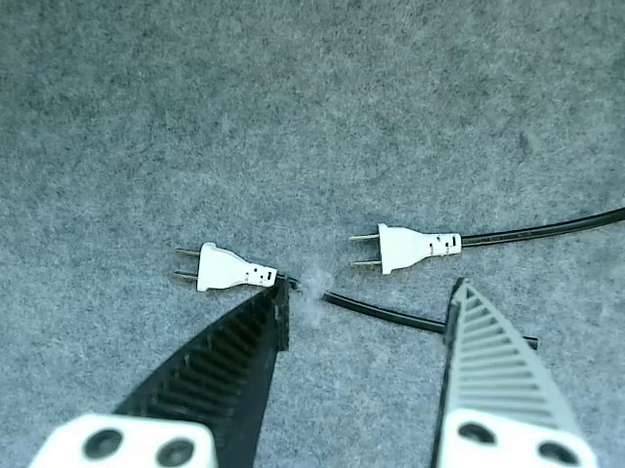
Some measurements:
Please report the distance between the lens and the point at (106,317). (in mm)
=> 244
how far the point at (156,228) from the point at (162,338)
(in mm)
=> 60
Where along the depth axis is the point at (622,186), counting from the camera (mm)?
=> 198
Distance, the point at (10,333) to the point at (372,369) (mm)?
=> 206
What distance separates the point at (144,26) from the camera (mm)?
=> 221
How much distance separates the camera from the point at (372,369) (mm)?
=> 226
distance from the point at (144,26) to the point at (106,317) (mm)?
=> 154
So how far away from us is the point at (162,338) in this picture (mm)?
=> 240
